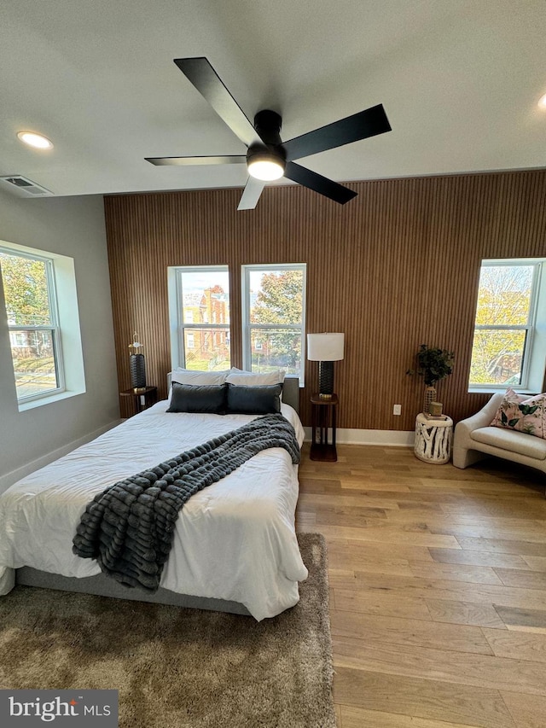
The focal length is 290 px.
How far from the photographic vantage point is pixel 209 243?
11.5ft

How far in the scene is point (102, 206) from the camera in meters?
3.61

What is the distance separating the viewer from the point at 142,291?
373cm

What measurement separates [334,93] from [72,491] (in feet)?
8.02

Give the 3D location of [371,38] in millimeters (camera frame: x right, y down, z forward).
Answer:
(399, -1317, 1191)

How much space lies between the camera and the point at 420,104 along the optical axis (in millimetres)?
1530

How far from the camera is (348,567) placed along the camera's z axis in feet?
5.88

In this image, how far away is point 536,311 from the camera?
3297 millimetres

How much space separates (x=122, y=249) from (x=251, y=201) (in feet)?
7.66

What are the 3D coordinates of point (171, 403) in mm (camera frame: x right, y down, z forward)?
(-1033, 401, 3004)

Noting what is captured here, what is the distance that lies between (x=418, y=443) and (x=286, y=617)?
2.33 meters

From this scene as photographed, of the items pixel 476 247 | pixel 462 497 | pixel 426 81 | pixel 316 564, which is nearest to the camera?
pixel 426 81

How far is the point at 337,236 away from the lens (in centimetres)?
333

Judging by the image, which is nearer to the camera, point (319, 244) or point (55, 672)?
point (55, 672)

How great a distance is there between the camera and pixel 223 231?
3473 mm

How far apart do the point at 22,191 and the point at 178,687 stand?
364 centimetres

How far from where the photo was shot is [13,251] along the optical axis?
9.16ft

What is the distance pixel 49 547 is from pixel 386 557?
1925mm

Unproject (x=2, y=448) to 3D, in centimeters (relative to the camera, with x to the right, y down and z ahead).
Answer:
(-236, 74, 256)

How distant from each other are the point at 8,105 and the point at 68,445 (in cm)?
293

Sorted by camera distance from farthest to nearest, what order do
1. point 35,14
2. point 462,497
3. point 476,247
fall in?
1. point 476,247
2. point 462,497
3. point 35,14

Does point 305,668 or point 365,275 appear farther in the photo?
point 365,275

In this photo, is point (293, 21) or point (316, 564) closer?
point (293, 21)
